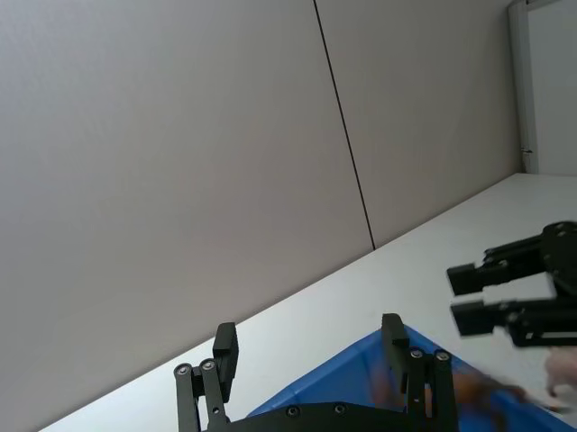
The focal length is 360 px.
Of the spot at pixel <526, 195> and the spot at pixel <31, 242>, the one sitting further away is the spot at pixel <526, 195>.
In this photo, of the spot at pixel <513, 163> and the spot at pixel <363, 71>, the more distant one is the spot at pixel <513, 163>.
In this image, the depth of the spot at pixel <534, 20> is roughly 640 millimetres.
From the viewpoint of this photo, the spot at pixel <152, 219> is 477 millimetres away.
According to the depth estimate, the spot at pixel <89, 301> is 451 millimetres from the camera.
